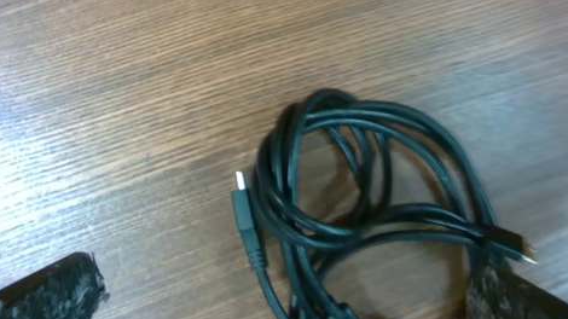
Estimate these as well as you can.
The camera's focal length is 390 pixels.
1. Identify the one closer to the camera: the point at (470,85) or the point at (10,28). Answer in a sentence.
In the comparison between the point at (470,85) and the point at (10,28), the closer to the camera is the point at (10,28).
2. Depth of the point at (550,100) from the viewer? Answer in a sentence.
From where the picture was taken, the point at (550,100) is about 9.8 in away.
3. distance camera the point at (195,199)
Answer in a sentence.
The point at (195,199) sits 8.6 in from the camera.
